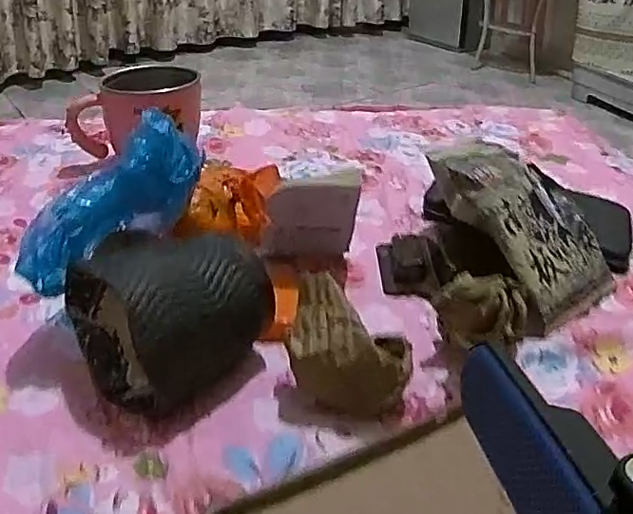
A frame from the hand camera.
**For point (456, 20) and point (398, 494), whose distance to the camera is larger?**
Point (456, 20).

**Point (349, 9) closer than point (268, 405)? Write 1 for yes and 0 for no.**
0

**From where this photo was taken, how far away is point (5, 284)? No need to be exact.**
31 centimetres.

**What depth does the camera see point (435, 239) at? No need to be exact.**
36 centimetres.

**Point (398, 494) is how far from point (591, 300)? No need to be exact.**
18 centimetres.

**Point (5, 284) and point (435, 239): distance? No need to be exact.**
26 centimetres.

